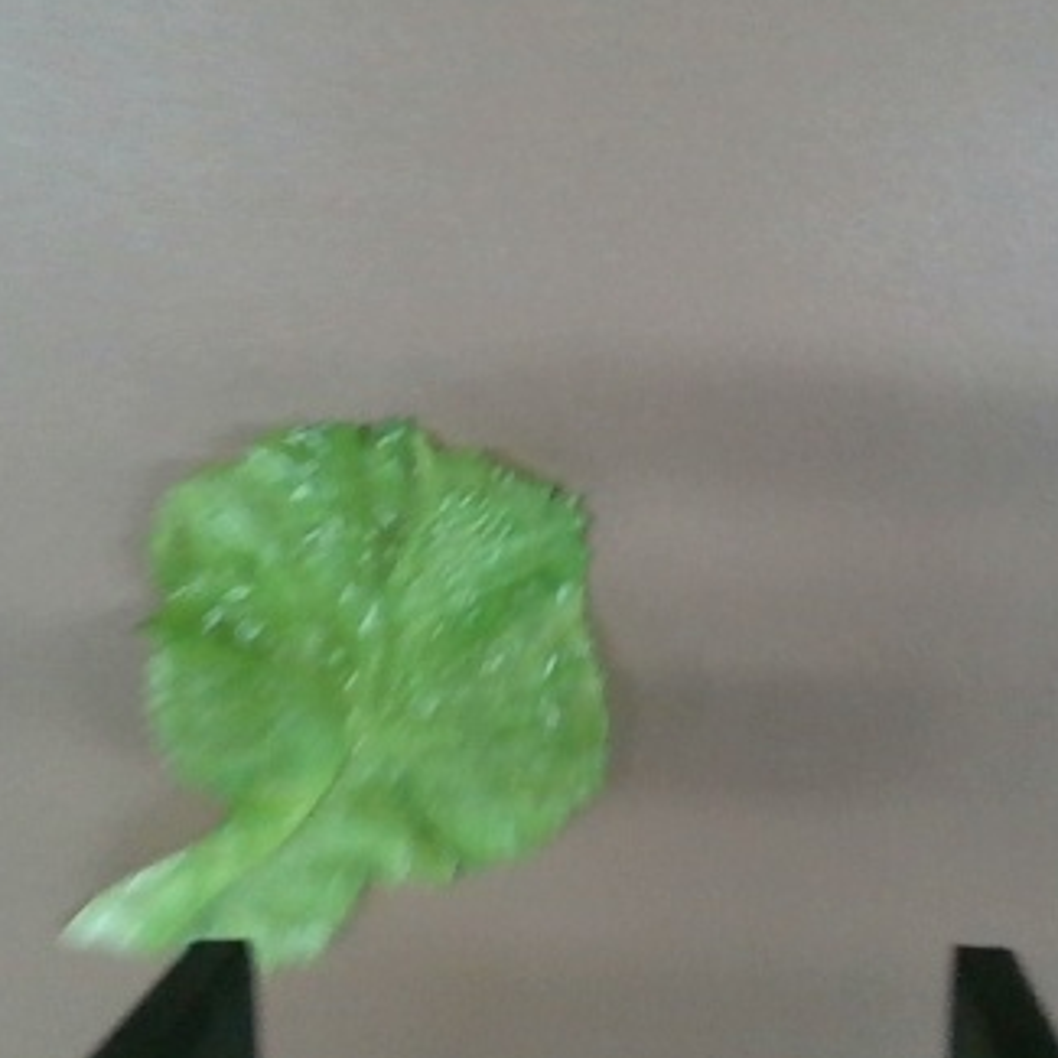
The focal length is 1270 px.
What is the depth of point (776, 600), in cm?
35.1
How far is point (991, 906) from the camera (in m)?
0.386
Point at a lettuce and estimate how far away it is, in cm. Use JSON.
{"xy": [372, 682], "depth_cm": 32.4}
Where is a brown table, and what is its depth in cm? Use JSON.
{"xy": [932, 242], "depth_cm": 33.6}
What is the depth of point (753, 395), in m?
0.337
